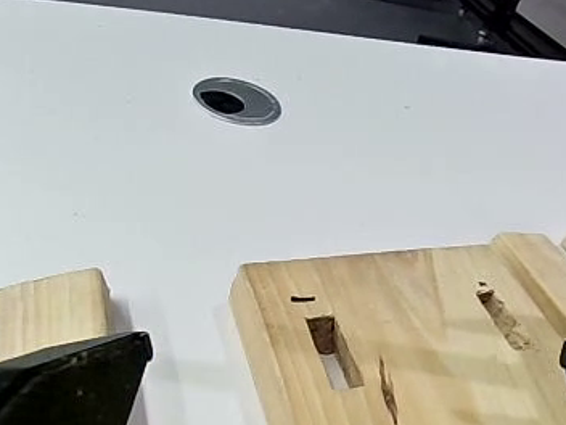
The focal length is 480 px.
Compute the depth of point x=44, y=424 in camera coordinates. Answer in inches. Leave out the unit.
2.7
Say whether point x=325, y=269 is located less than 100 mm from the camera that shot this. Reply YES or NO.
NO
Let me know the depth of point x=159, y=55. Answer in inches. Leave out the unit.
15.6
